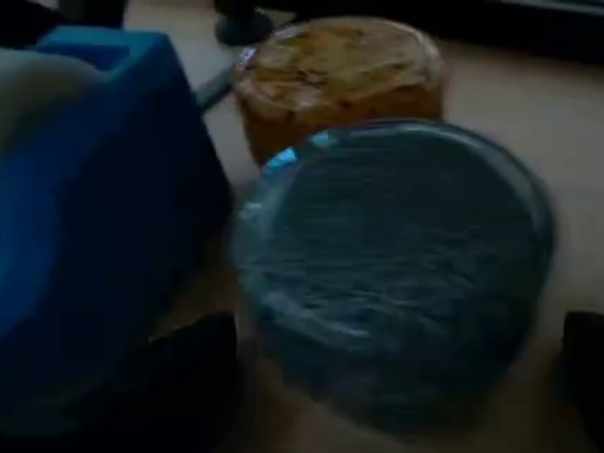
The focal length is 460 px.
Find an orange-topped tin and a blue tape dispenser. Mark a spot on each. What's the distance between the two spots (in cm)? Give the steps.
Orange-topped tin: pixel (339, 73), depth ~ 12.2 cm
Blue tape dispenser: pixel (35, 211), depth ~ 8.8 cm
Gap in the image plane ~ 7.1 cm
Depth gap = 12.2 - 8.8 = 3.4 cm
Total distance = sqrt(gap in the image plane**2 + depth gap**2) = sqrt(7.1**2 + 3.4**2) = 7.9 cm
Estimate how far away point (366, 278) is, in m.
0.07
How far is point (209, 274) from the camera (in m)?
0.14
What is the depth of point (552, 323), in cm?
11.7
